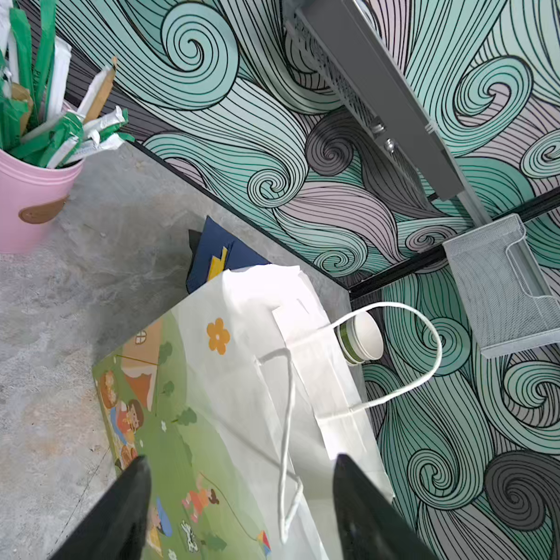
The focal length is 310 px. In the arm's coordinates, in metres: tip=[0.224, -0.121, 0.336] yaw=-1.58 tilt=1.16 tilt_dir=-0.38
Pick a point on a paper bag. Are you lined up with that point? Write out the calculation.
Paper bag: pixel (227, 388)
Spot straight below the gripper: (21, 494)
Offset right in the picture ≈ 0.074 m
Offset up in the picture ≈ 0.059 m
Picture right, in the arm's axes = (cos(yaw), sin(yaw)) = (cos(-1.58), sin(-1.58)) = (-0.009, -1.000)
Picture up, in the arm's axes = (-sin(yaw), cos(yaw)) = (1.000, -0.009)
Move = offset right * picture right + offset up * picture up = 0.074 * (-0.009, -1.000) + 0.059 * (1.000, -0.009) = (0.058, -0.075) m
Target = tip + move = (0.224, -0.121) + (0.058, -0.075) = (0.282, -0.196) m
Distance to move = sqrt(0.058^2 + (-0.075)^2) = 0.095 m
Lined up (within 0.02 m)? 0.095 >= 0.02, so no
